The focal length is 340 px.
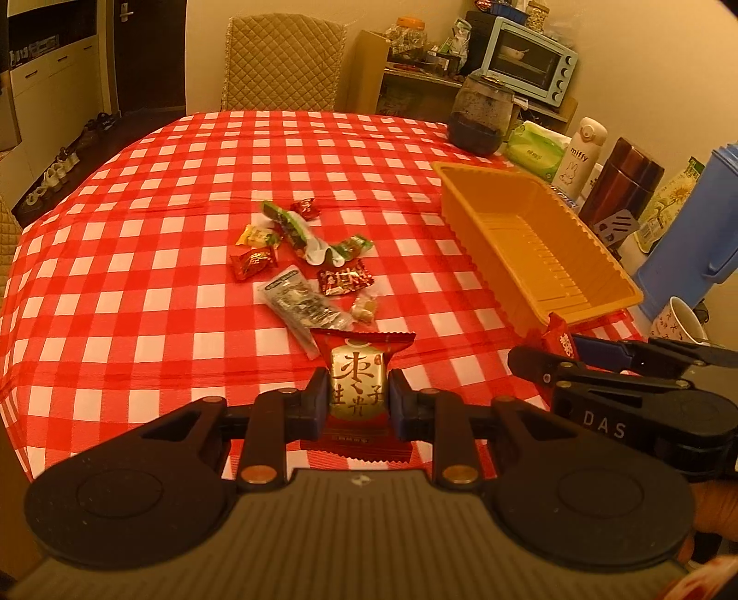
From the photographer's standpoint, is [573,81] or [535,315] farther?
[573,81]

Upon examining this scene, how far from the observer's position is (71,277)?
0.917 ft

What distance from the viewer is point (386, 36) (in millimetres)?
1078

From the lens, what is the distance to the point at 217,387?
244 millimetres

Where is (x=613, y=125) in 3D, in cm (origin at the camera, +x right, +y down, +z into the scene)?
(99.5, -65.0, 95.8)

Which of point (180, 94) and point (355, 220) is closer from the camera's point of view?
point (355, 220)

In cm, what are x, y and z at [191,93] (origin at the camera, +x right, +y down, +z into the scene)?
(-72.3, -85.1, 117.6)

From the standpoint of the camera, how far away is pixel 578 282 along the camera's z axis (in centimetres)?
41.1

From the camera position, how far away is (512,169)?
0.65 metres

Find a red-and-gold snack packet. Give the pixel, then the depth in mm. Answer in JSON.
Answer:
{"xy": [358, 388], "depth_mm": 137}

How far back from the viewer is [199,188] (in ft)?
1.35

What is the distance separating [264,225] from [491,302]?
0.885ft

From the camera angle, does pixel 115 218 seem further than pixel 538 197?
No

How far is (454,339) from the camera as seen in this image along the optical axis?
31.7cm

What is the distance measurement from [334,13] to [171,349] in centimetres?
141.7

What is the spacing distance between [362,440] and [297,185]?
38.6cm

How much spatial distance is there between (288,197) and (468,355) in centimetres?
29.0

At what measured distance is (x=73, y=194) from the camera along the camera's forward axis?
0.37 m
